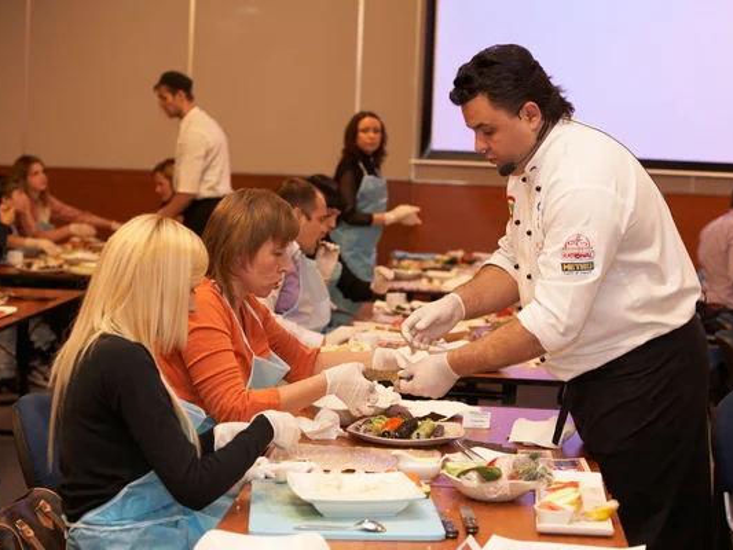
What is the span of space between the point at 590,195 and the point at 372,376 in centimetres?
99

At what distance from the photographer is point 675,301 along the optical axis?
251 centimetres

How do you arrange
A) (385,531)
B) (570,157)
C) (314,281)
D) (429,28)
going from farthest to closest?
(429,28) > (314,281) > (570,157) > (385,531)

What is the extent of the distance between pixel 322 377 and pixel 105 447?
2.20 ft

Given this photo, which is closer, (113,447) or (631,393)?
(113,447)

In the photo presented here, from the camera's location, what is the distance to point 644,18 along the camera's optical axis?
802cm

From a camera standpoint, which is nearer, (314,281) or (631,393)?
(631,393)

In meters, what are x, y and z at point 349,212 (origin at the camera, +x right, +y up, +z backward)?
(-0.10, 0.36, -6.22)

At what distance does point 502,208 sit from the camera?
8.20m

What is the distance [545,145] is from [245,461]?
1.06 m

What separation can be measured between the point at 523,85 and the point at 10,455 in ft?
10.8

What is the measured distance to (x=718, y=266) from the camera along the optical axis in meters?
6.56

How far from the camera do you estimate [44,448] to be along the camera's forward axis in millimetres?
2373

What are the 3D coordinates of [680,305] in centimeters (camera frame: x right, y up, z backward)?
(73, -7, -251)

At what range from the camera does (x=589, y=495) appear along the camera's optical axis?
2.00 meters

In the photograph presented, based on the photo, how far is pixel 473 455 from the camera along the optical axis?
2.32 m

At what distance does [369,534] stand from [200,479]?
0.35 meters

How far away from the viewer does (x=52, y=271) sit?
5.98 m

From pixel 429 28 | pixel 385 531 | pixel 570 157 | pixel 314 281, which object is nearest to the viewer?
pixel 385 531

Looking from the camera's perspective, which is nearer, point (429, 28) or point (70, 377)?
point (70, 377)

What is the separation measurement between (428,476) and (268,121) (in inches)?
256

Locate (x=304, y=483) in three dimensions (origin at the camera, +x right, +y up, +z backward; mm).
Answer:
(-112, -376, -1950)

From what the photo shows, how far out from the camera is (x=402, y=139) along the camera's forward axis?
8.25m
